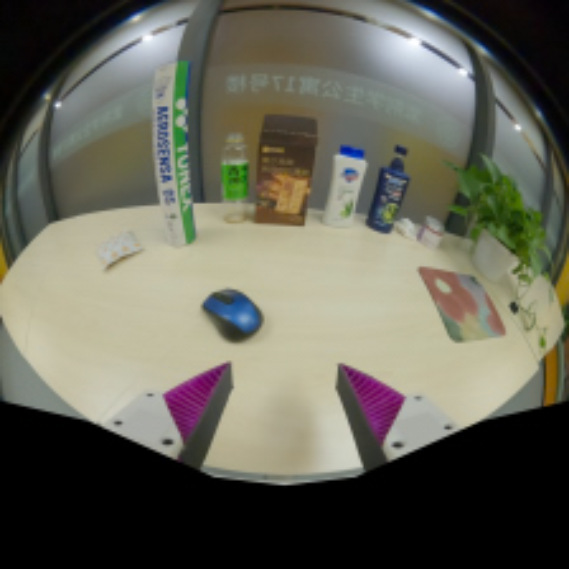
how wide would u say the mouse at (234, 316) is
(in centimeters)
5.3 centimeters
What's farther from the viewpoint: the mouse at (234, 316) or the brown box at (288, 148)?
My answer is the brown box.
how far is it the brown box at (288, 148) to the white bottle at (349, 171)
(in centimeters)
Best guess: 14.3 centimeters.
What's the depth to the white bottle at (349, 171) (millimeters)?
Estimated at 428 millimeters.
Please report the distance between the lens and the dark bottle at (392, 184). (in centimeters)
Somewhere near 44.4 centimeters.
